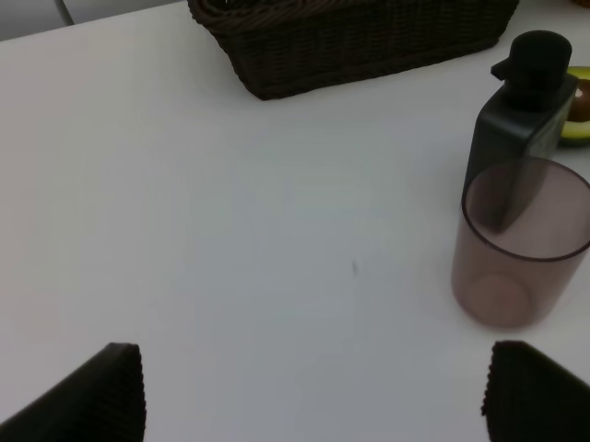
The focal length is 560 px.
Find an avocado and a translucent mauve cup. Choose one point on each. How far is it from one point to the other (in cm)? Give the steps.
Avocado: at (576, 129), depth ≈ 41.8 cm
Translucent mauve cup: at (523, 238), depth ≈ 36.3 cm
Gap across the image ≈ 10.0 cm
Depth gap = 41.8 - 36.3 = 5.5 cm
Straight-line distance = √(gap across the image² + depth gap²) = √(10.0² + 5.5²) = 11.4 cm
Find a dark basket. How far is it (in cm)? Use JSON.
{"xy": [288, 48], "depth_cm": 46.2}
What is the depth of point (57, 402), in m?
0.086
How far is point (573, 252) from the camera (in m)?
0.281
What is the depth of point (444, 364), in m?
0.352
